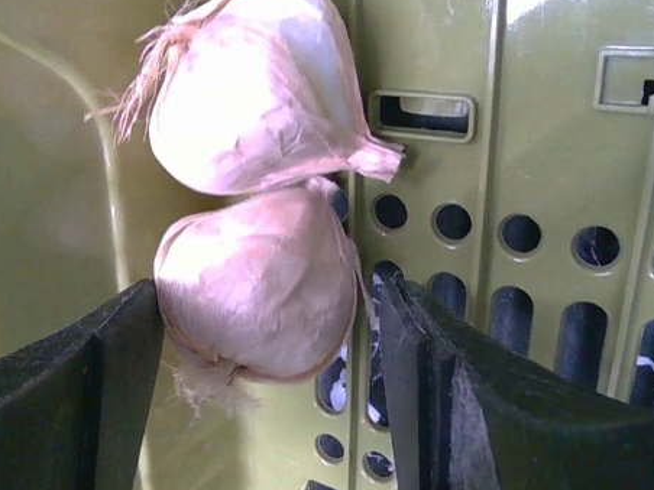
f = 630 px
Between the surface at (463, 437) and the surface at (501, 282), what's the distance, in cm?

7.4 cm

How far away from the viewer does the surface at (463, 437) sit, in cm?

7.8 cm

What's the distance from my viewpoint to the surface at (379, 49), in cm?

13.9 cm

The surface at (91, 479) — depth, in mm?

93 mm

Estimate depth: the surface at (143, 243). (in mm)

150 mm

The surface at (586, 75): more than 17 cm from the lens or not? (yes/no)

No

